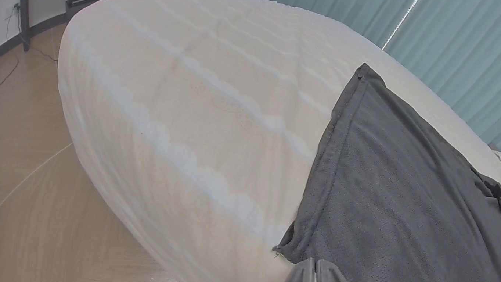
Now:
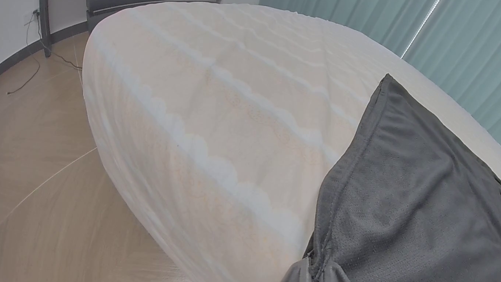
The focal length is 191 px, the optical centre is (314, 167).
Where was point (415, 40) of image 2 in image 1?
[397, 32]
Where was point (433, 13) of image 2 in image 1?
[416, 6]
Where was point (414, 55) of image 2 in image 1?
[396, 46]
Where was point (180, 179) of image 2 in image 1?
[144, 167]
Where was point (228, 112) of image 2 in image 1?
[192, 100]
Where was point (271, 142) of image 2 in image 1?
[232, 128]
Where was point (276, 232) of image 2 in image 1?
[233, 216]
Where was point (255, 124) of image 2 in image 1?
[218, 111]
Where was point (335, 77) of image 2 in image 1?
[308, 66]
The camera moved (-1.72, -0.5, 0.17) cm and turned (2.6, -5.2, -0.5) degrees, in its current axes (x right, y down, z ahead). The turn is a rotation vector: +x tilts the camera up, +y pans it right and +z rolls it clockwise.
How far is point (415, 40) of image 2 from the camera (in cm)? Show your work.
Match in image 1: (397, 32)
Lens distortion: too large to triangulate
Estimated depth ≈ 125.6 cm
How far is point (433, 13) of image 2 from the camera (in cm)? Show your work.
Match in image 1: (416, 6)
Lens distortion: too large to triangulate
Estimated depth ≈ 107.5 cm
